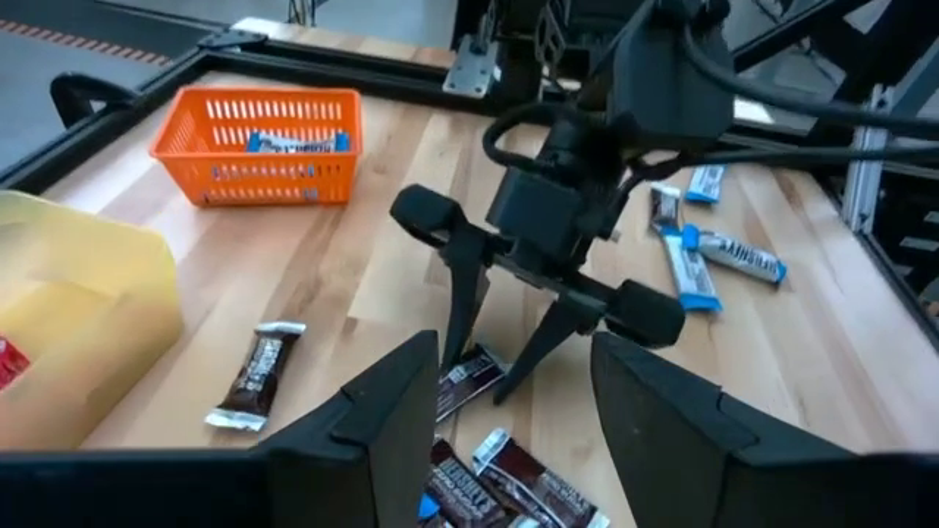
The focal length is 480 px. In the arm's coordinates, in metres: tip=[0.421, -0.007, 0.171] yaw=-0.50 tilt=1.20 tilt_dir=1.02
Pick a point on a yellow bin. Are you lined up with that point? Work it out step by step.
Yellow bin: at (90, 298)
Where the gripper would land if lowered vertically: below the picture
Error right in the picture ≈ -0.244 m
Error up in the picture ≈ 0.150 m
Picture right, in the arm's axes = (cos(yaw), sin(yaw)) = (cos(-0.50), sin(-0.50)) = (0.878, -0.479)
Picture up, in the arm's axes = (-sin(yaw), cos(yaw)) = (0.479, 0.878)
Move = error right × picture right + error up × picture up = -0.244 × (0.878, -0.479) + 0.150 × (0.479, 0.878) = (-0.142, 0.249) m
New position = tip + move = (0.421, -0.007) + (-0.142, 0.249) = (0.279, 0.242) m
Length of the move = √((-0.142)² + 0.249²) = 0.287 m
Lined up (within 0.02 m)? 0.287 ≥ 0.02, so no
